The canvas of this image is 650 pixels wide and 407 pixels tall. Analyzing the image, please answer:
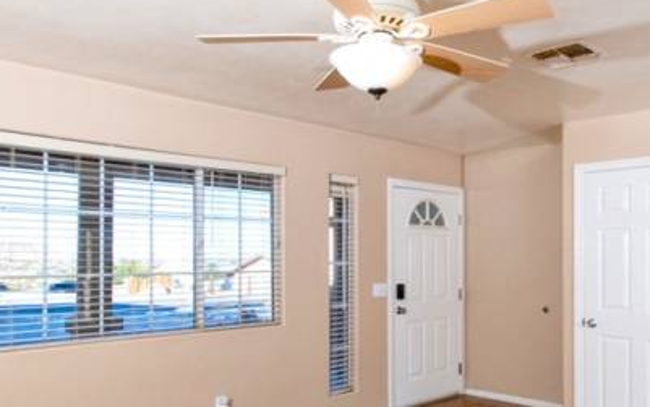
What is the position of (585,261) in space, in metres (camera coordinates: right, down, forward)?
(1.95, 0.43, 4.01)

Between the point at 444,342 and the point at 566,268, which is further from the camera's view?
the point at 444,342

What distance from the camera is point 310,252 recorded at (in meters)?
4.52

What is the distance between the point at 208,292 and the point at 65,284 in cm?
89

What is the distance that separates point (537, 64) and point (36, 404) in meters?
3.31

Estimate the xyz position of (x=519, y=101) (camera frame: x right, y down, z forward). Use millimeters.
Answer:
(1295, -668, 3683)

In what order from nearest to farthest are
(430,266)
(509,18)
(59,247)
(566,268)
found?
(509,18) → (59,247) → (566,268) → (430,266)

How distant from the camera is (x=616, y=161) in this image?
3.88 m

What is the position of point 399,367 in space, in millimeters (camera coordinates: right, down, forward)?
(686, 1480, 4993)

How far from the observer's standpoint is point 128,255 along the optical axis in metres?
3.74

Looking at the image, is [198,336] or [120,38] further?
[198,336]

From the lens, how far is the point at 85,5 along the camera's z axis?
8.42ft

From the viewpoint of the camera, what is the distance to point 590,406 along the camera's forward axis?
3919 mm

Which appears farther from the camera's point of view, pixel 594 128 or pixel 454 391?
pixel 454 391

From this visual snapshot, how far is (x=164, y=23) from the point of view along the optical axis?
2.71m

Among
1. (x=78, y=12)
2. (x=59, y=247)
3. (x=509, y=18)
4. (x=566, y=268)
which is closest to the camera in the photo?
(x=509, y=18)

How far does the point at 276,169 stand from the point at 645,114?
8.70 feet

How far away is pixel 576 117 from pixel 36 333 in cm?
376

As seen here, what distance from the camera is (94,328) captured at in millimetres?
3575

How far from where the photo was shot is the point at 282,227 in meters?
4.38

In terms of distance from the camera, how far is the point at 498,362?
5284mm

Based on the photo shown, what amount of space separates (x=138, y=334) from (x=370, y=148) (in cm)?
239

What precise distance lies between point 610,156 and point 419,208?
1.83 m
